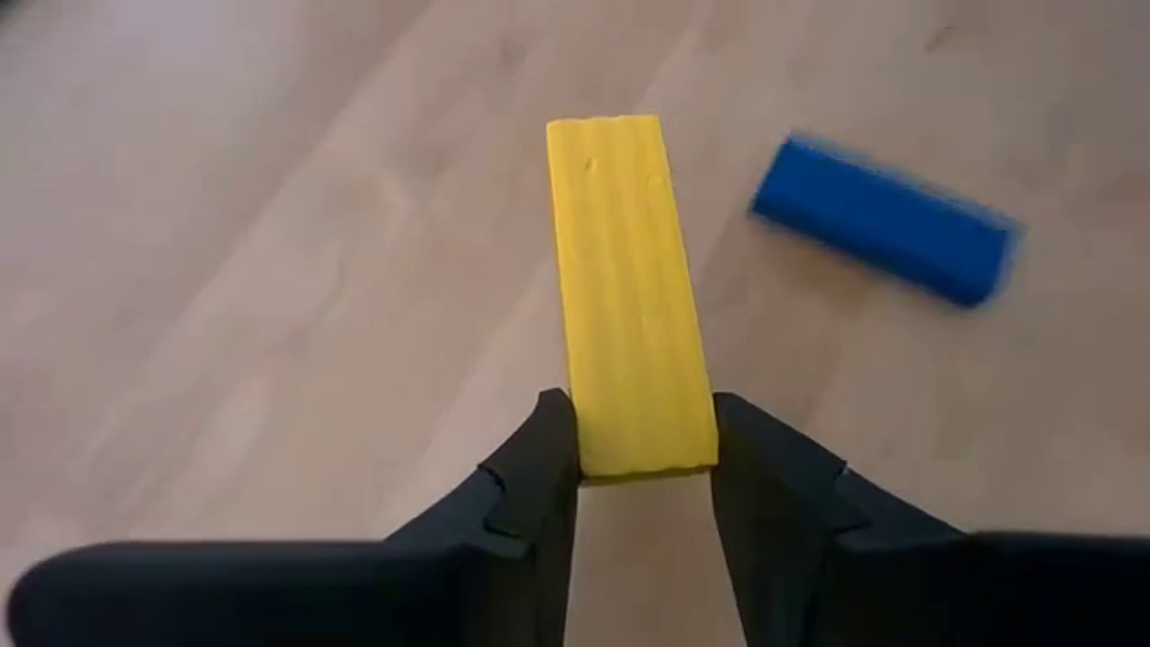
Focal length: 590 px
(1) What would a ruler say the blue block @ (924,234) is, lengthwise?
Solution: About 6.9cm, I think.
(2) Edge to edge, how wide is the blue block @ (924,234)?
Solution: Best guess: 2.7cm.
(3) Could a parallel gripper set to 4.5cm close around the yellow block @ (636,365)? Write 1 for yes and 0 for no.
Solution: 1
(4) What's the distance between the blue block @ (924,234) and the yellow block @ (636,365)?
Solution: roughly 11.4cm
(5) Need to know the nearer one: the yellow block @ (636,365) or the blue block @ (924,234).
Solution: The yellow block is closest.
